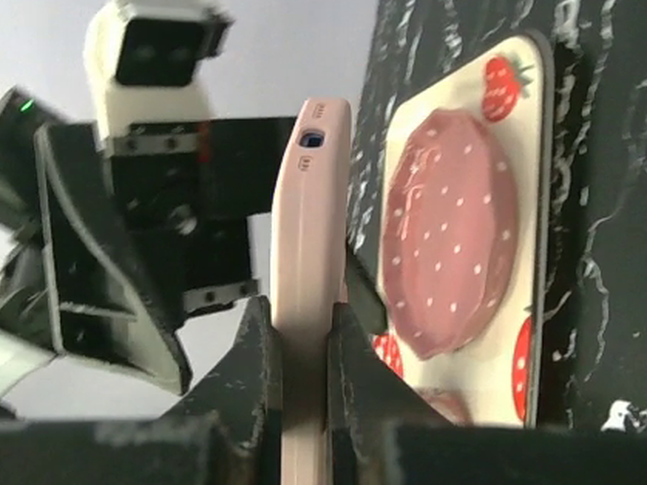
In this image, the depth of the spot at (209,380) is roughly 92 mm.
Of the spot at (587,122) and the spot at (48,244), the one farther from the camera is the spot at (587,122).
Measured from the camera, the spot at (312,317) is 123 mm away.
